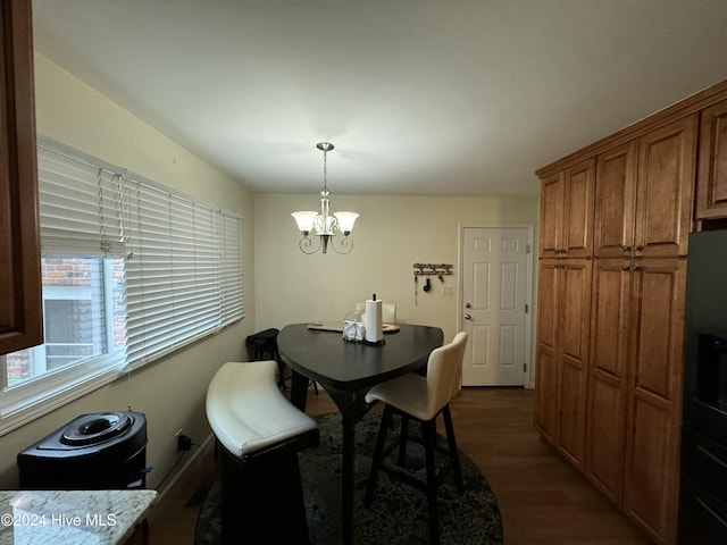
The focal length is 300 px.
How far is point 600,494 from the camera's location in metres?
2.01

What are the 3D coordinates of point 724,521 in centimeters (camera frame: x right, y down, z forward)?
(147, 101, 121)

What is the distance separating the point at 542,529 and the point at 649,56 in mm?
2405

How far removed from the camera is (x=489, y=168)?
2559mm

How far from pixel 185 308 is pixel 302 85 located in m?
1.71

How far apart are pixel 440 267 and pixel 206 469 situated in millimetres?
2996

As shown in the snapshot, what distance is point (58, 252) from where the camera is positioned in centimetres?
124

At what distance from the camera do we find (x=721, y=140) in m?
1.35

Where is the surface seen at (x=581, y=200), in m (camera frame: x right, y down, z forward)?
(1.54, -0.51, 2.11)

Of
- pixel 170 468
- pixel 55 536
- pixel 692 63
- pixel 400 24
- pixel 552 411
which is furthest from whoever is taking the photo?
pixel 552 411

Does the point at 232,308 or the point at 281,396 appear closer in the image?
the point at 281,396

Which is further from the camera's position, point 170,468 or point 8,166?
point 170,468

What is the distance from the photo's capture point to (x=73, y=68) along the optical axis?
1.24 metres

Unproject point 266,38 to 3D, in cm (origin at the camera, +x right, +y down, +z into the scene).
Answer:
(-34, -82, 105)

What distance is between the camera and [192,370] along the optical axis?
2.22 meters

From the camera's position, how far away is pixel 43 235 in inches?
45.6

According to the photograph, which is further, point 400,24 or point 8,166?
point 400,24

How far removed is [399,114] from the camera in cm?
160

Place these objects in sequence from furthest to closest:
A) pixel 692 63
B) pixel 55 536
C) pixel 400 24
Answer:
pixel 692 63 → pixel 400 24 → pixel 55 536

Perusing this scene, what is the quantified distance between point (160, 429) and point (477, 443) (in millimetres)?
2420

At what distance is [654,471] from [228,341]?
10.3ft

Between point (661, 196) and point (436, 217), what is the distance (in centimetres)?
221

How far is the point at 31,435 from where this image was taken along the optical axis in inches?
44.6
